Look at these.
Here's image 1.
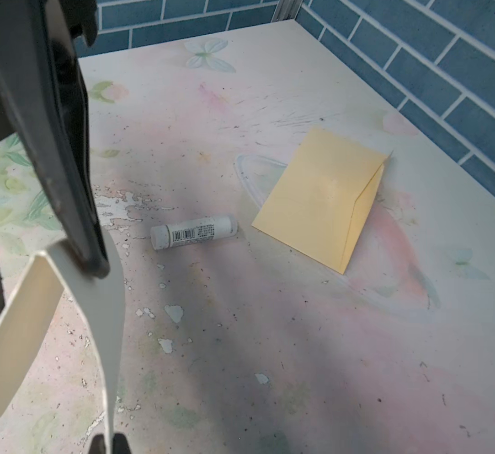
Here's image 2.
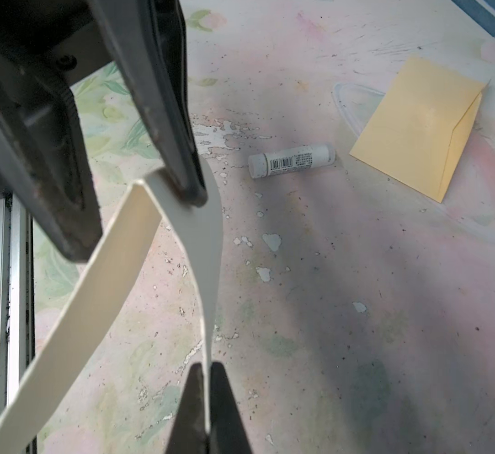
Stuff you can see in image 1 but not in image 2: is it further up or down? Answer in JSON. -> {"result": "up"}
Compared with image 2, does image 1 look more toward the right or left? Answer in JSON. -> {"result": "right"}
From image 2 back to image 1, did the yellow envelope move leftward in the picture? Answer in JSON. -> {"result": "yes"}
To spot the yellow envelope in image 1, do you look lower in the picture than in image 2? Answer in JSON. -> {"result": "yes"}
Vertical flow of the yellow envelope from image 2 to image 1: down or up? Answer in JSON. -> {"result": "down"}
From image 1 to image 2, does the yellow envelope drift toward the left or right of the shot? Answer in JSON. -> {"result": "right"}
